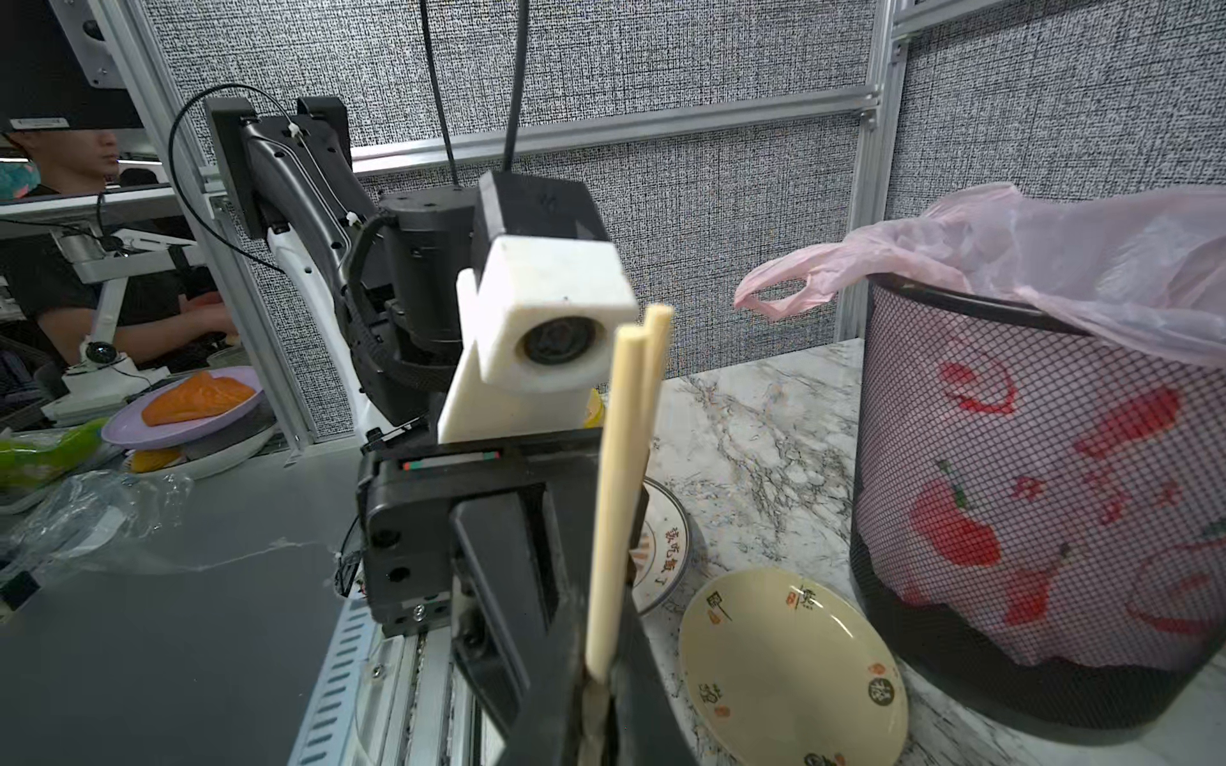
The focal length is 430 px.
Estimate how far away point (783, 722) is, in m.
0.299
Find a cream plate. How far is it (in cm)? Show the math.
Pixel: (794, 682)
Endpoints: (682, 667), (896, 667)
Span in the image = 896 − 682 = 214 px
Actual span ≈ 15.3 cm
Depth = focal length × actual span ÷ span in the image = 430 × 15.3 ÷ 214 = 30.7 cm
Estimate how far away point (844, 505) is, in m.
0.474
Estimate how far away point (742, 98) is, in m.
0.695
